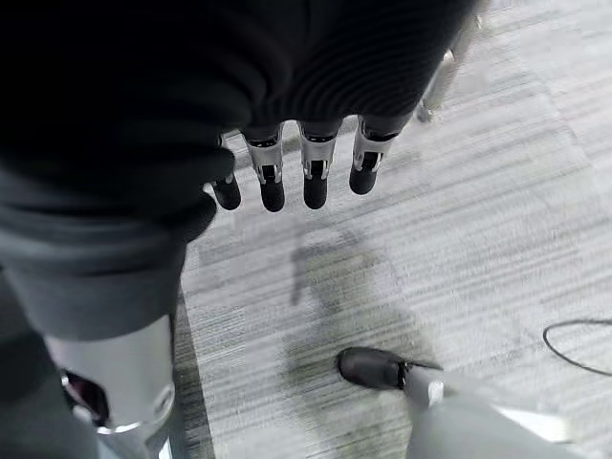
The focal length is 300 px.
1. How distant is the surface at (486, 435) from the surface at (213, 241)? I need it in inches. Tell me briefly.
The surface at (213, 241) and the surface at (486, 435) sit about 21.9 in from each other.
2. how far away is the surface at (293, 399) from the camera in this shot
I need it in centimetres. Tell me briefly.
The range from the camera to the surface at (293, 399) is 59.4 cm.
